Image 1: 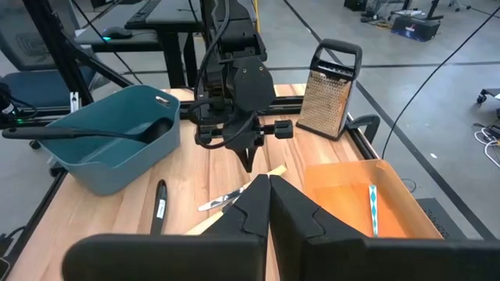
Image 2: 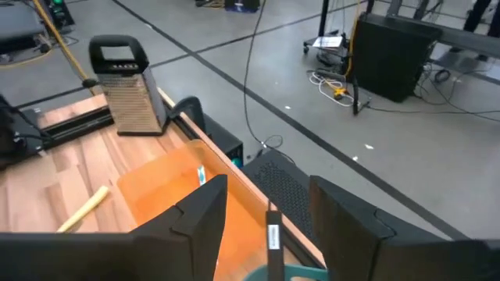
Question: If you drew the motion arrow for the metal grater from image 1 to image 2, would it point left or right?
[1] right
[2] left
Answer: 2

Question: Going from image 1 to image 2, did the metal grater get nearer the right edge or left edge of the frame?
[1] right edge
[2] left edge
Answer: 2

